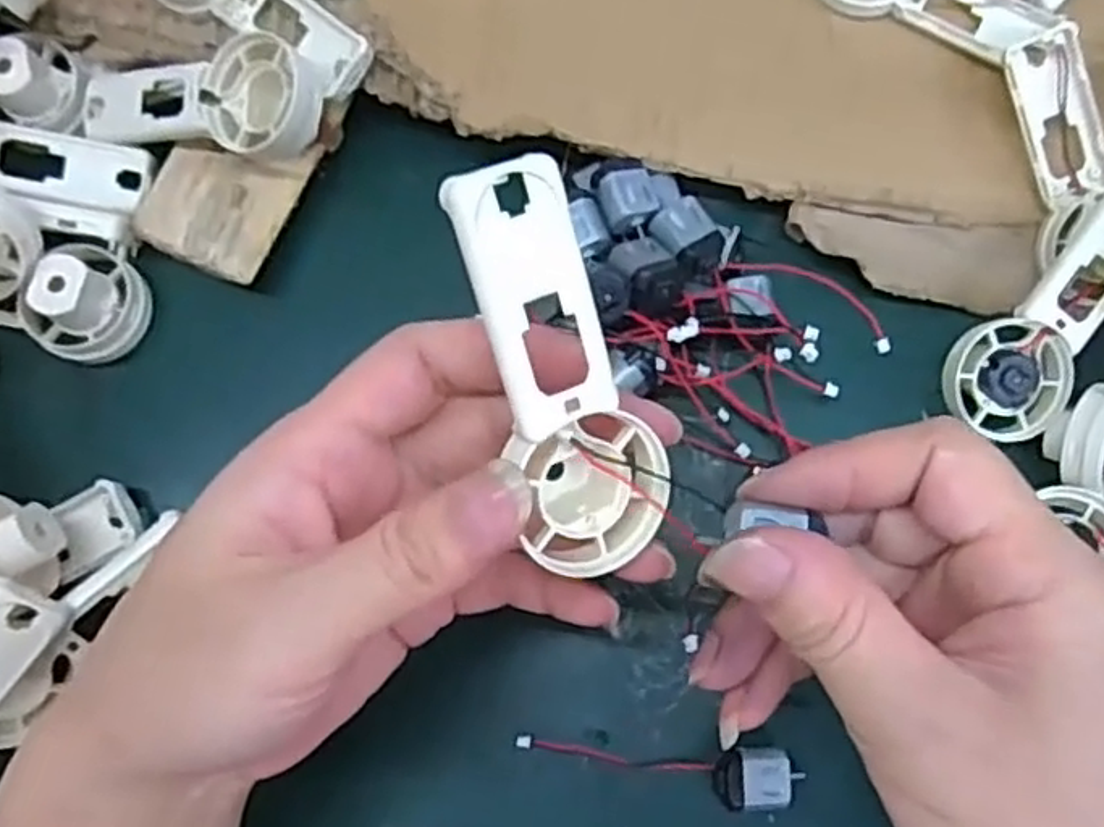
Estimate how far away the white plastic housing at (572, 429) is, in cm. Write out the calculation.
Endpoints: (513, 159), (611, 575)
Real span ≈ 9.6 cm
Span in pixels = √((611 − 513)² + (575 − 159)²) = 427 px
Focal length ≈ 970 px
Distance = focal length × real span ÷ span in pixels = 970 × 9.6 ÷ 427 = 21.8 cm
